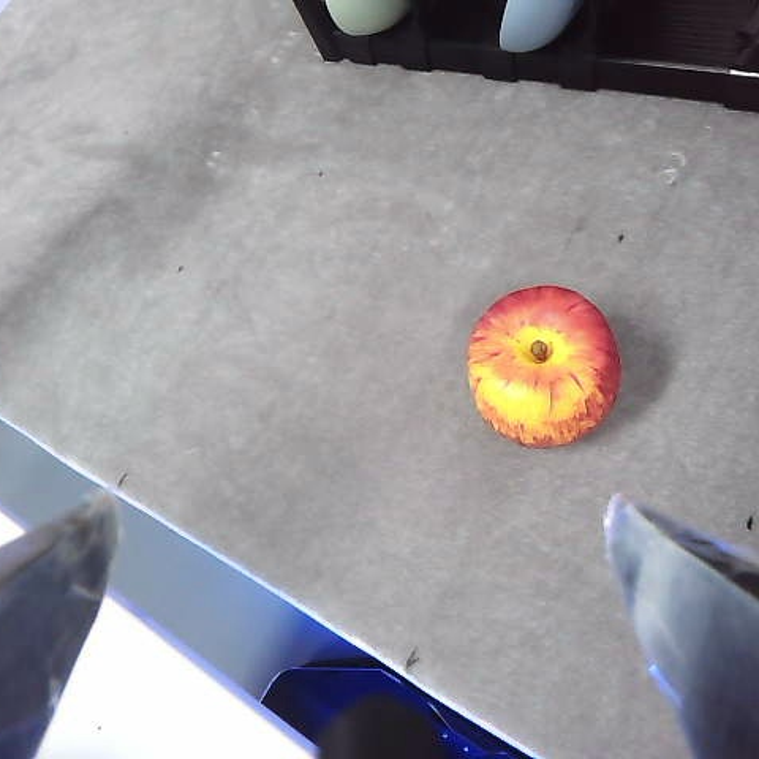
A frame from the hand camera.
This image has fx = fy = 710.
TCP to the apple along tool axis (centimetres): 17.4
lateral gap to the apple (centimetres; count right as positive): +7.7
